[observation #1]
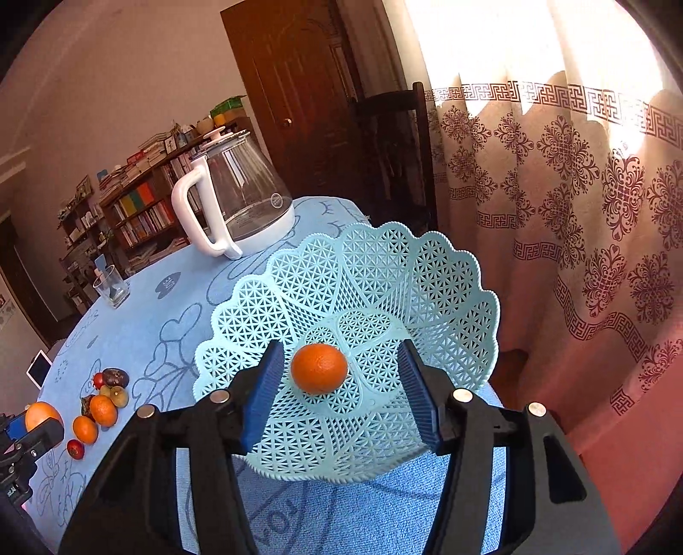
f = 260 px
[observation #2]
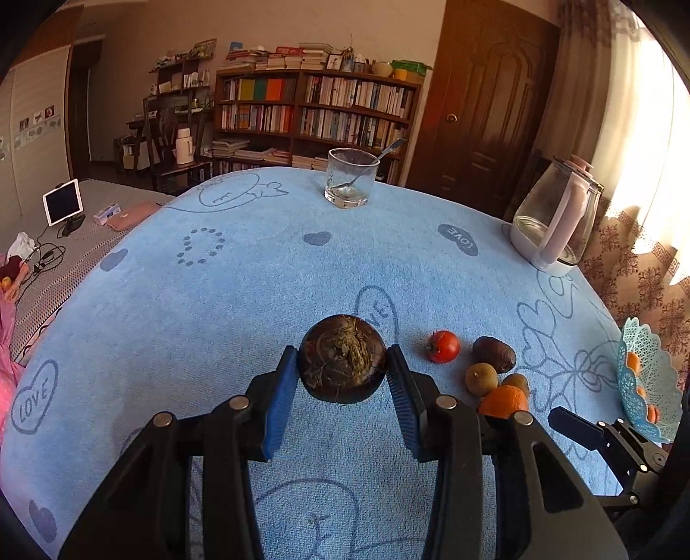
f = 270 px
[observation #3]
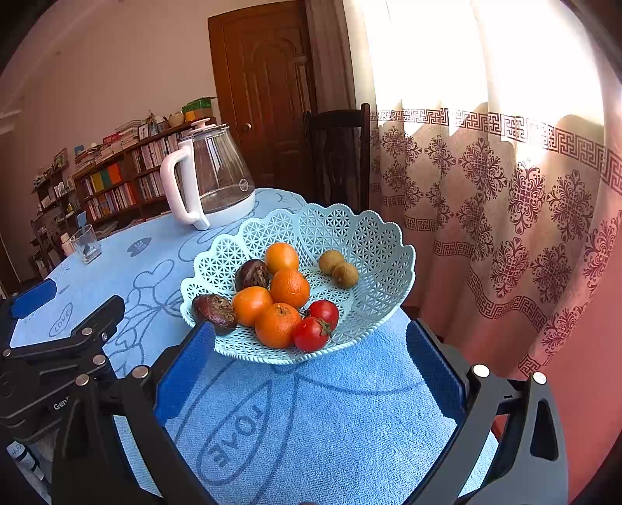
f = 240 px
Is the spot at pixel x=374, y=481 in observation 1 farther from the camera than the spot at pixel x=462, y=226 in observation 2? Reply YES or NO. NO.
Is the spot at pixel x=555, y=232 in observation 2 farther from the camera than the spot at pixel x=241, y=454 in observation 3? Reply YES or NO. YES.
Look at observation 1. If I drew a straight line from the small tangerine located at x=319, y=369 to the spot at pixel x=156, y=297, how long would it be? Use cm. 38.7
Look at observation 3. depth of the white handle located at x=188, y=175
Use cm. 36.4
